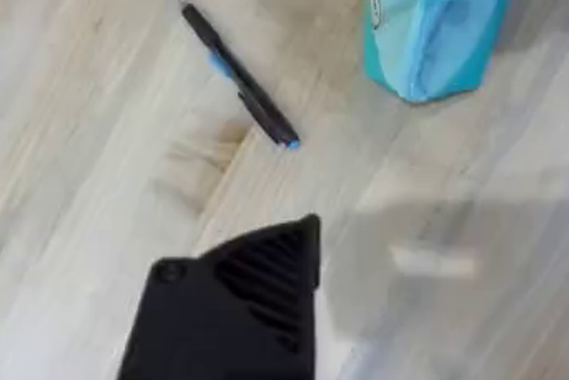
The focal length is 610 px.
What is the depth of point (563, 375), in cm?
37.2
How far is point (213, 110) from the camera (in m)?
0.43
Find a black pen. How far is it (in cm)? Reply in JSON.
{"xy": [237, 72], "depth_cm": 42.4}
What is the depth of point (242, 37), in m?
0.43
